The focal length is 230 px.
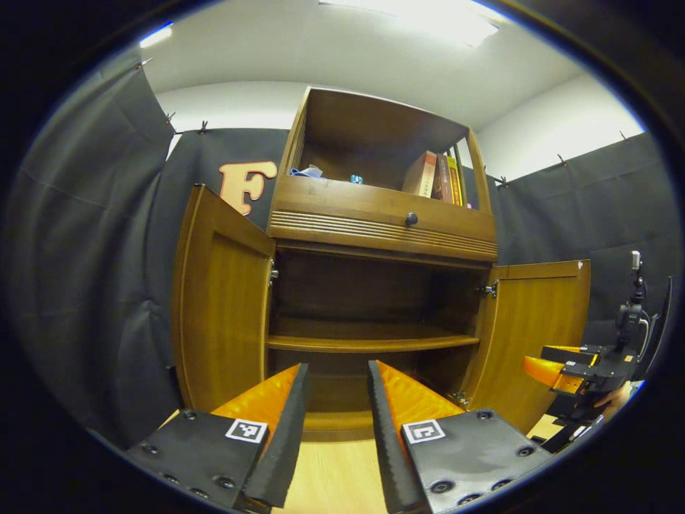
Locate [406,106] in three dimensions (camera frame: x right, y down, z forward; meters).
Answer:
(0.205, -0.547, 0.556)

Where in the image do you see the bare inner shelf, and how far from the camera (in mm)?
(368, 343), 515 mm

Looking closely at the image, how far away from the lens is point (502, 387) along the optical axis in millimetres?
376

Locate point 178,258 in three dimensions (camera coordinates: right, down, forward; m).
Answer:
(-0.140, 0.001, 0.160)

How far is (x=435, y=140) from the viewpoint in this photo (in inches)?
27.76

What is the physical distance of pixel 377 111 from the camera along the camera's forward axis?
604mm

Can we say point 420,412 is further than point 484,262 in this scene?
No

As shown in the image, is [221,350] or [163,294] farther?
[163,294]

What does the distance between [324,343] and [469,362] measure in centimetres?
43.9

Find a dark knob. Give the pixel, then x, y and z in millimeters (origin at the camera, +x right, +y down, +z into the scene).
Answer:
(411,219), at (144, -89, 458)

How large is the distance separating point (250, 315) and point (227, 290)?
110 millimetres

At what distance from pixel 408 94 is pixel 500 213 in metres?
1.30

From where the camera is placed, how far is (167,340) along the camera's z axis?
74.0 centimetres

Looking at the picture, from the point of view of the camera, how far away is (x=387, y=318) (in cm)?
84.9

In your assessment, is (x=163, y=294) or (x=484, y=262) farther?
(x=163, y=294)

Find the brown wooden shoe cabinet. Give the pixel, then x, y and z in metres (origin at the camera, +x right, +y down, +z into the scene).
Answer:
(382,221), at (0.084, -0.084, 0.465)

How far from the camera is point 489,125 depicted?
1.45 m

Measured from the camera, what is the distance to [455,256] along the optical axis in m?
0.49

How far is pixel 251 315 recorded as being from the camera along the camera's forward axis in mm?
350

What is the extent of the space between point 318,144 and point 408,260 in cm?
68.0
